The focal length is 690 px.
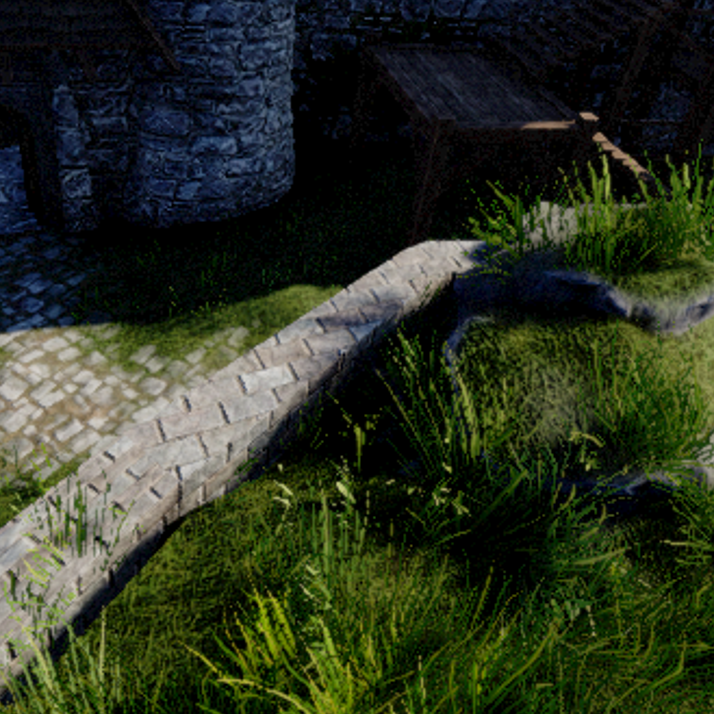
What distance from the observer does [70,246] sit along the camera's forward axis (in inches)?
518

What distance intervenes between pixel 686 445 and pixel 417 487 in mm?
1571

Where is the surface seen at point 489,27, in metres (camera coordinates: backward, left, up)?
(-15.81, -3.27, 8.14)

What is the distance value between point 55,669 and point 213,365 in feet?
26.5

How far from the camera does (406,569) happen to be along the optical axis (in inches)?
154

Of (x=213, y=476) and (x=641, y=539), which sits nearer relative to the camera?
(x=641, y=539)

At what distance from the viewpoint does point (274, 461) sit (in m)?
5.13

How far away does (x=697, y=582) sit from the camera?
404cm

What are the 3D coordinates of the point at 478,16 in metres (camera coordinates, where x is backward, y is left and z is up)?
(-15.53, -2.96, 8.27)

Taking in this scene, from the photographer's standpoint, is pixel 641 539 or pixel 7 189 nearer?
pixel 641 539

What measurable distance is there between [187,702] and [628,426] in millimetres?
2765

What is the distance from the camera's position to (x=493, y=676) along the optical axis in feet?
10.9

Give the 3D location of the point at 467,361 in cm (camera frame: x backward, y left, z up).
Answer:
(-465, -74, 1)

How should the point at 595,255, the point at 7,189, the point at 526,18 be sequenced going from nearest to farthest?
1. the point at 595,255
2. the point at 7,189
3. the point at 526,18

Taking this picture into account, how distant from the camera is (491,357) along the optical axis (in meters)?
4.64

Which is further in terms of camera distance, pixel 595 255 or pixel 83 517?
pixel 595 255

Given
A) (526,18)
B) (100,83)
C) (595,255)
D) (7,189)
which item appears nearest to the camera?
(595,255)

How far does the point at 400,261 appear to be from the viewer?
6001 mm

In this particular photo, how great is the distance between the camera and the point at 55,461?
996cm

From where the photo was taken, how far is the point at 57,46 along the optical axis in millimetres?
10249

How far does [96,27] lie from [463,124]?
20.3 feet

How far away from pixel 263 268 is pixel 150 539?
8.85 m

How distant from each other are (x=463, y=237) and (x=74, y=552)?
38.2ft
